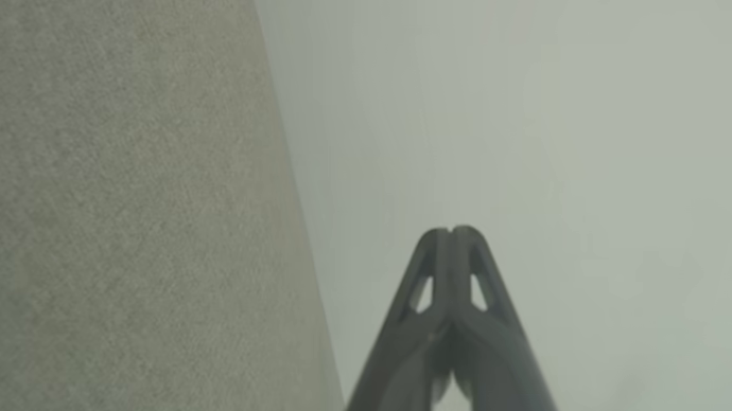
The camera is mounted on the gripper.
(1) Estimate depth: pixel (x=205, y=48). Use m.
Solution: 0.273 m
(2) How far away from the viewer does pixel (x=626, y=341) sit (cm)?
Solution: 78.6 cm
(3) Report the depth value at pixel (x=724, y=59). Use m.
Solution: 0.518 m
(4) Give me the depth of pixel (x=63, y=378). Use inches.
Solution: 7.5 in
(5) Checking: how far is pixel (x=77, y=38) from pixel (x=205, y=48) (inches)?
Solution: 3.3 in
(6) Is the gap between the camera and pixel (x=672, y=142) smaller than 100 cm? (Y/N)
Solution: Y
